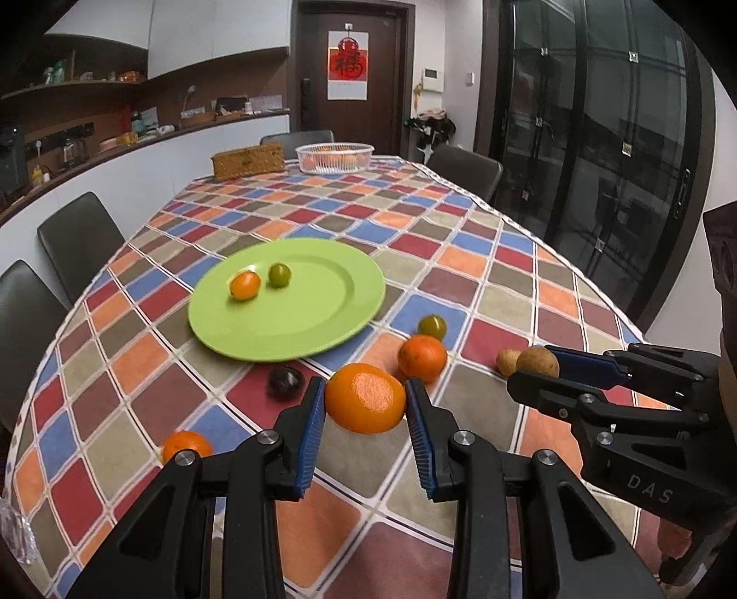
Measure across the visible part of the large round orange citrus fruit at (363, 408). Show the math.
True size: about 2.9 cm
Edges: (358, 433), (372, 365)
Size in the image = sqrt((372 - 358)^2 + (433 - 365)^2) = 69 px
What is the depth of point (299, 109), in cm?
178.7
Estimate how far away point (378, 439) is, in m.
0.19
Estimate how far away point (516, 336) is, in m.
0.27
